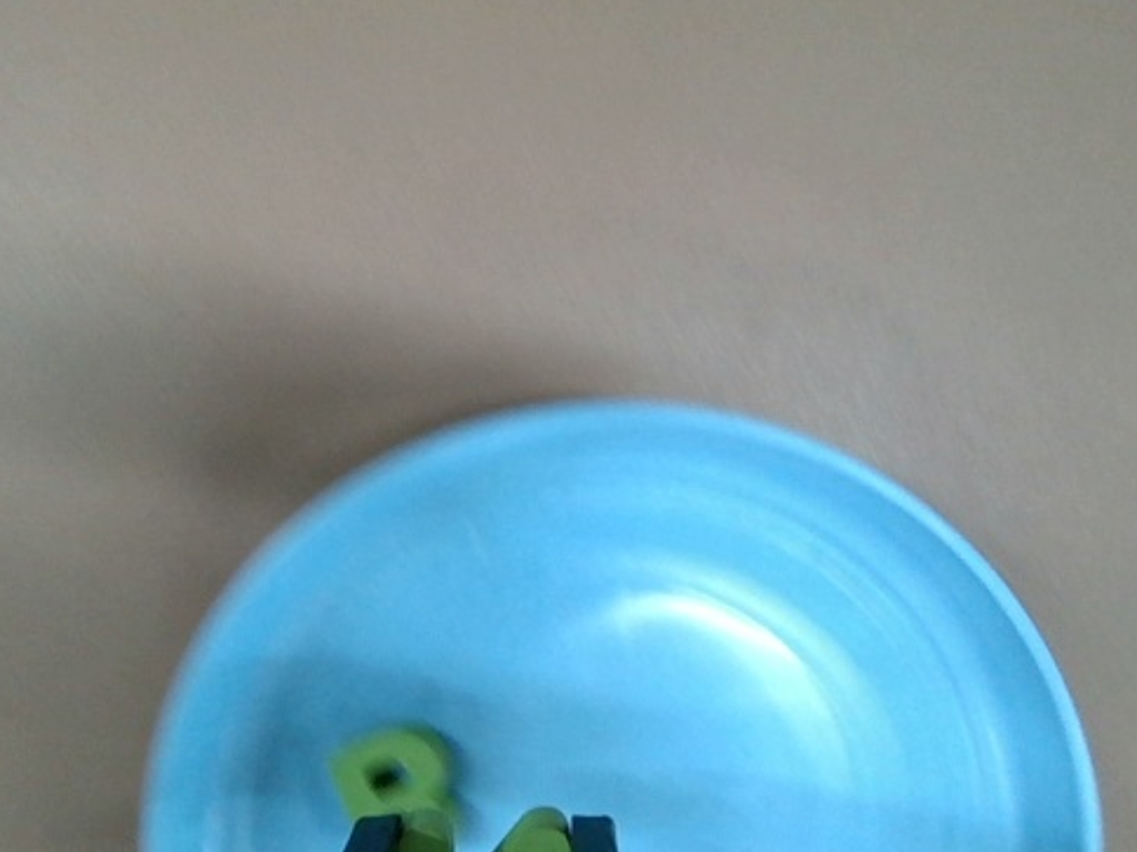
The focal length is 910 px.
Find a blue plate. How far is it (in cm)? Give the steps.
Position in the image: (682, 625)
Edges: (187, 659), (1091, 772)
Span in the image = √((1091 − 187)² + (772 − 659)²) = 911 px
Actual span ≈ 18.3 cm
Depth = focal length × actual span ÷ span in the image = 910 × 18.3 ÷ 911 = 18.3 cm
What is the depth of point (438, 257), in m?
0.197
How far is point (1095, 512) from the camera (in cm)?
20.2
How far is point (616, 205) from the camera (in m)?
0.195
